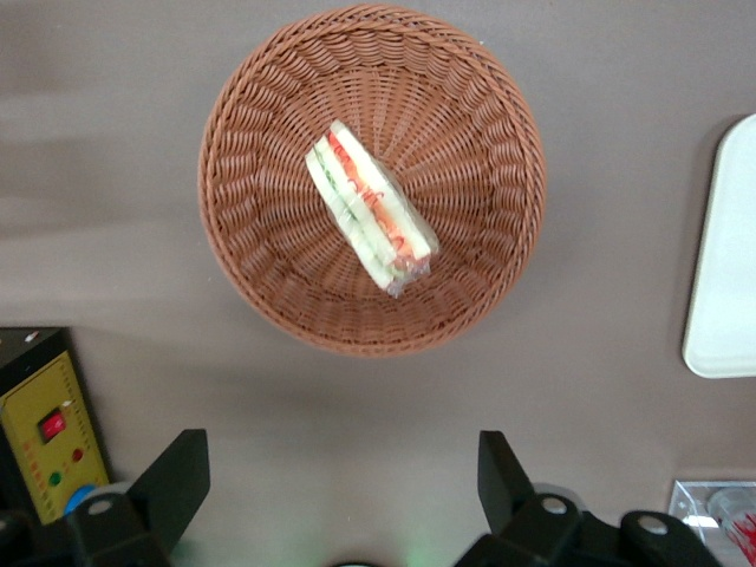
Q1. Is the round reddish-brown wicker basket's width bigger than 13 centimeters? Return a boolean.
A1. True

